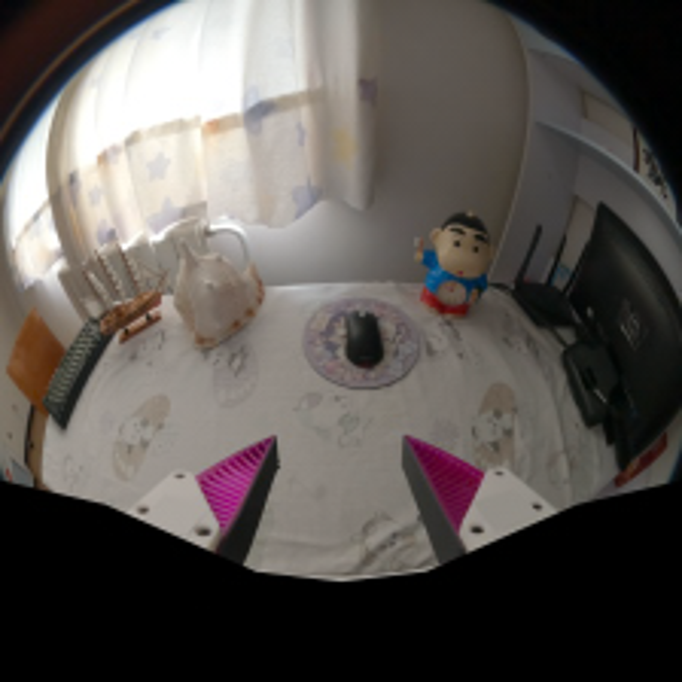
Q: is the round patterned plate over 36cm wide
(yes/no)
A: No.
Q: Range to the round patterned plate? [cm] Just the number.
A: 51.7
